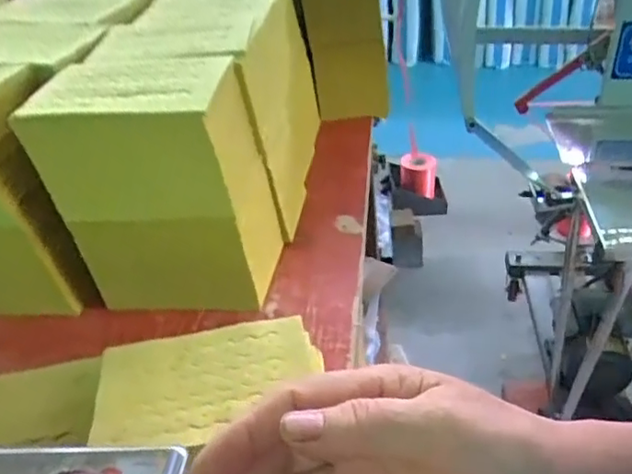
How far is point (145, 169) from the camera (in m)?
0.508
